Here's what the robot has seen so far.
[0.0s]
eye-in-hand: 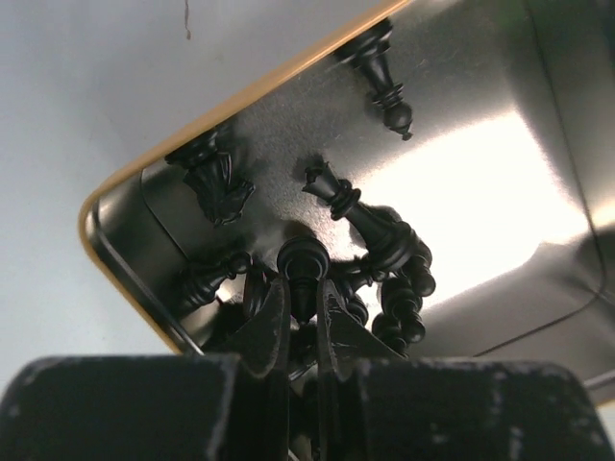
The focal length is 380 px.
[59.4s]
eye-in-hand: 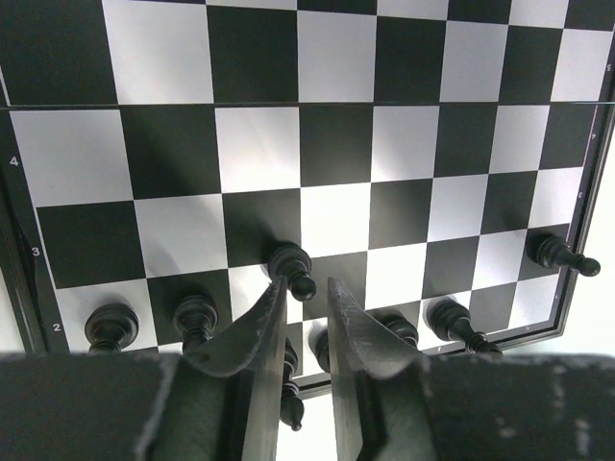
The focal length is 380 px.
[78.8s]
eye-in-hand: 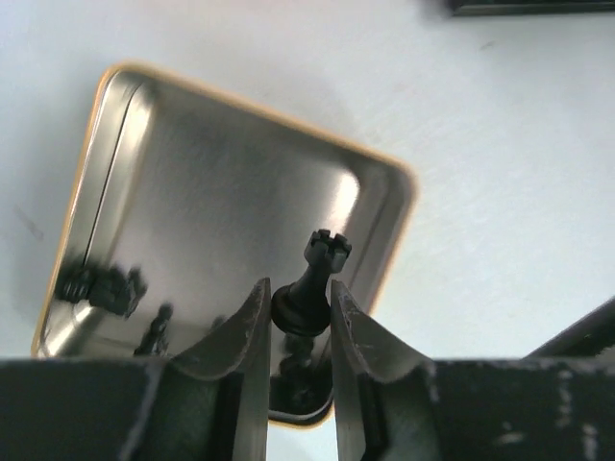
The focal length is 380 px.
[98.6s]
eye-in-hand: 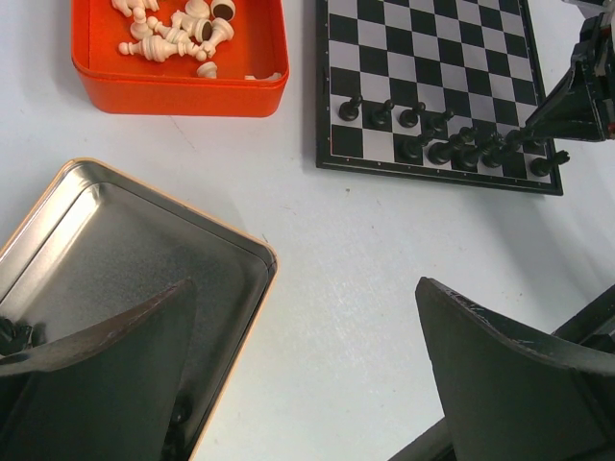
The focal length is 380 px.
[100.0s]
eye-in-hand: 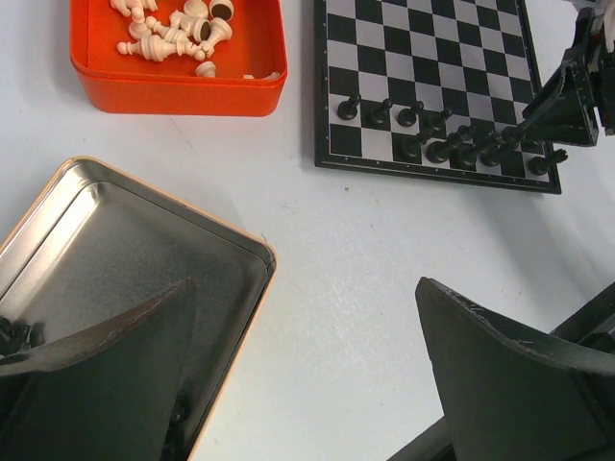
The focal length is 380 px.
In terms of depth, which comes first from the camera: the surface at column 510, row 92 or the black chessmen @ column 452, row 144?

the black chessmen @ column 452, row 144

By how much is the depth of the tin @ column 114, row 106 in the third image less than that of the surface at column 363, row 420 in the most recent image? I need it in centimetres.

14.3 cm

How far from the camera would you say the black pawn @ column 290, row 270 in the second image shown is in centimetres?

about 16.9 cm

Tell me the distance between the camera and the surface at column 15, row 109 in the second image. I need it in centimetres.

about 13.2 cm

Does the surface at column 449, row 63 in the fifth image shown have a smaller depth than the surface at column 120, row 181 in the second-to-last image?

no

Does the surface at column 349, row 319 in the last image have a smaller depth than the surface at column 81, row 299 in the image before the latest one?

no

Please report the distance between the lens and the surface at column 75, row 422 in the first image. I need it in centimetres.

about 3.1 cm

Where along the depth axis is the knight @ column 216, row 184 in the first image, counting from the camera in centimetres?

about 15.2 cm

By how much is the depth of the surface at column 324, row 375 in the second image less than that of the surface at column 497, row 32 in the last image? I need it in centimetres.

28.7 cm

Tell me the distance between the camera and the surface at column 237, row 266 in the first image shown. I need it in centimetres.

about 16.8 cm

